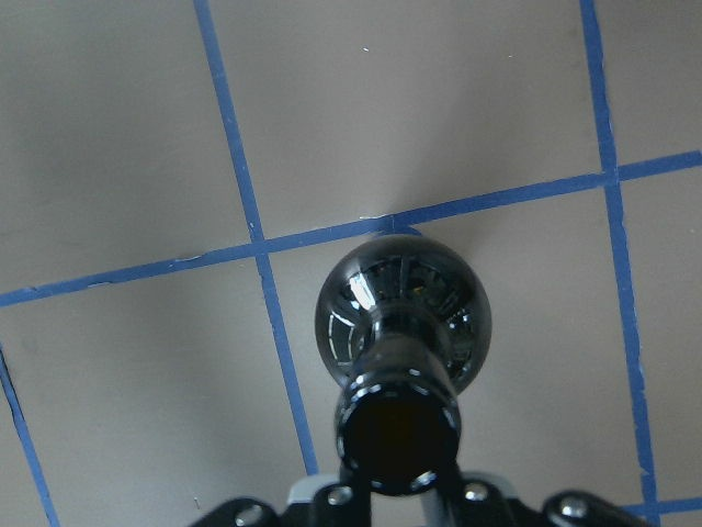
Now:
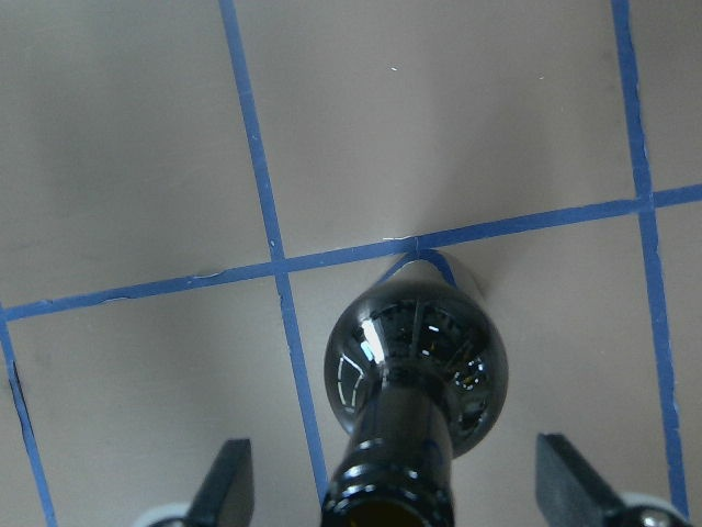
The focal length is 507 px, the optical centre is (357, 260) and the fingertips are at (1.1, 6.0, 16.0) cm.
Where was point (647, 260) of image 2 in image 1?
[613, 232]
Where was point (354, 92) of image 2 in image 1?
[328, 74]
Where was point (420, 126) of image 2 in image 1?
[393, 107]
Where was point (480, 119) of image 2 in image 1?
[452, 98]
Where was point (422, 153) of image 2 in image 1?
[396, 132]
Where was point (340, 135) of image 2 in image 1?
[315, 117]
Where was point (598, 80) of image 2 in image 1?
[564, 58]
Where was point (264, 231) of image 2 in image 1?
[243, 213]
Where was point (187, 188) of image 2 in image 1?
[164, 172]
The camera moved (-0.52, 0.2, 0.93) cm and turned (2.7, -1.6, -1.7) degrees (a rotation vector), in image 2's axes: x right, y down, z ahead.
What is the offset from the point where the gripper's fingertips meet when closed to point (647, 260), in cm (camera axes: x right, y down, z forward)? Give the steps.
Same point in image 1: (613, 232)
Lens distortion: small
Corrected for the turn = (613, 232) rotated by (-2.7, 1.6, 1.7) degrees = (631, 264)
Parallax in x = 631 - 647 = -16 px
Pixels from centre = 631 - 357 = 274 px
Depth = (focal length * move right - pixels from centre * move ahead) / parallax = (507 * (-0.52) - 274 * 0.93) / (-16) = (-263.64 - 254.82) / (-16) = -518.46 / (-16) = 32.4 cm
Right of the camera = (x - centre x) * depth / focal length = (647 - 357) * 32.4 / 507 = 18.5 cm
Down from the camera = (y - centre y) * depth / focal length = (260 - 260) * 32.4 / 507 = 0.0 cm
From the fingertips = (right, down, depth) - fingertips = (18.5, 0.0, 32.4) - (1.1, 6.0, 16.0) = (17.4, -6.0, 16.4) cm
Is that point where the fingertips would close? no
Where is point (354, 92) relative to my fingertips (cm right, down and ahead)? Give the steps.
Same point in image 1: (328, 74)
Lens distortion: small
Corrected for the turn = (328, 74) rotated by (-2.7, 1.6, 1.7) degrees = (348, 100)
Parallax in y = 100 - 92 = 8 px, too small to triangulate
Depth: about 33.6 cm
Right of the camera = (x - centre x) * depth / focal length = (354 - 357) * 33.6 / 507 = -0.2 cm
Down from the camera = (y - centre y) * depth / focal length = (92 - 260) * 33.6 / 507 = -11.1 cm
From the fingertips = (right, down, depth) - fingertips = (-0.2, -11.1, 33.6) - (1.1, 6.0, 16.0) = (-1.3, -17.1, 17.6) cm
Is that point where the fingertips would close? no
